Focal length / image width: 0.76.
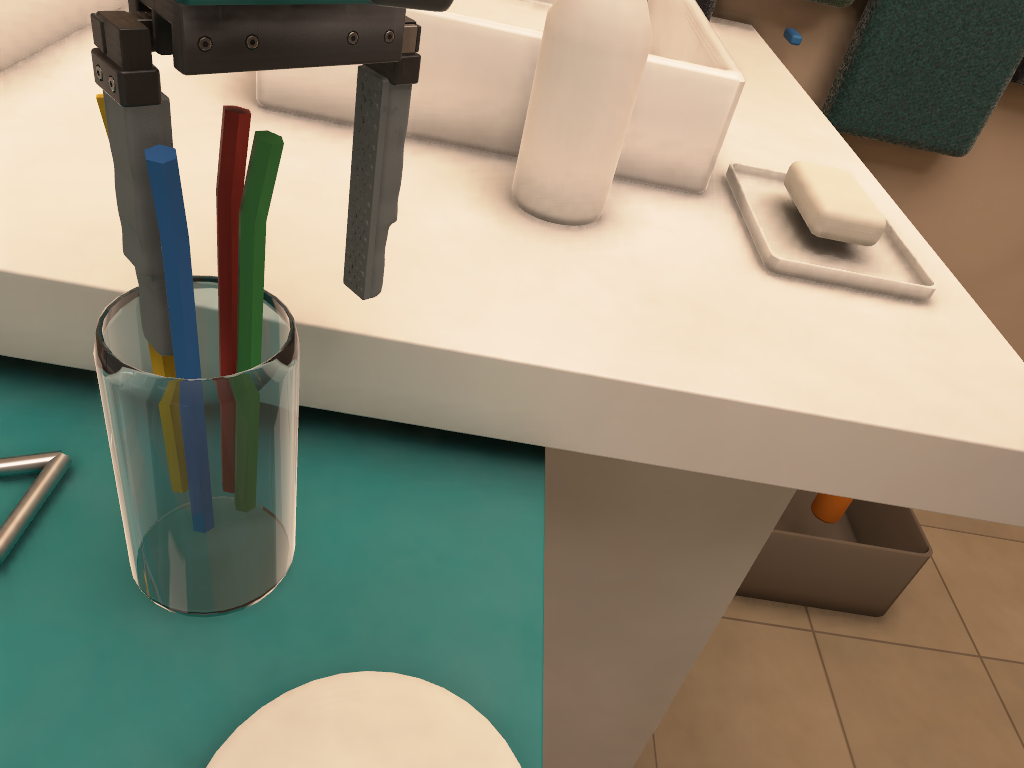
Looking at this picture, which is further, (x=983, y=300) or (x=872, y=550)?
(x=983, y=300)

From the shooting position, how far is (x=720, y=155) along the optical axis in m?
0.753

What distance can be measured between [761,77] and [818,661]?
958 mm

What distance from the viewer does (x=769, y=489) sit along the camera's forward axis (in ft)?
2.264

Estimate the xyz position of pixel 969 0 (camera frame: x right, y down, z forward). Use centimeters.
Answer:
(68.0, -57.0, 116.7)

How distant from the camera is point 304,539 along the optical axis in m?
0.408

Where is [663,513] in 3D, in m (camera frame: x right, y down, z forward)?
(0.138, 0.118, 0.714)

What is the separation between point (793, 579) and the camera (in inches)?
54.81

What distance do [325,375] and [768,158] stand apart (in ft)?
1.752

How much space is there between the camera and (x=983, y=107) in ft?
4.135

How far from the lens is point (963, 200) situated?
144.1 centimetres

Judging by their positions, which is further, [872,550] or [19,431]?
[872,550]

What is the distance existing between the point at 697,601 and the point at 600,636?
0.113 meters

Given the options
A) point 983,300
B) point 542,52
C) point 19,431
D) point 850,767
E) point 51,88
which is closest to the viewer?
point 19,431

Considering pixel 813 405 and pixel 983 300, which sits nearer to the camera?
pixel 813 405

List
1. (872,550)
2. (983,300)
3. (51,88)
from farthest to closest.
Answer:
(983,300), (872,550), (51,88)

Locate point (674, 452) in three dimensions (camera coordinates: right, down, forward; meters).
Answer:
(0.097, 0.041, 0.467)

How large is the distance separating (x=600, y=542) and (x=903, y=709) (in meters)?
0.893

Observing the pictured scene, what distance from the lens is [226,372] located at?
1.087ft

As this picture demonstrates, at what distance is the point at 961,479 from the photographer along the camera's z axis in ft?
1.544

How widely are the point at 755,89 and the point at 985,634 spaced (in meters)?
1.138

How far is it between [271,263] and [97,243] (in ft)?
0.310

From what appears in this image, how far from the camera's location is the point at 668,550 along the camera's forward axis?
0.745 metres
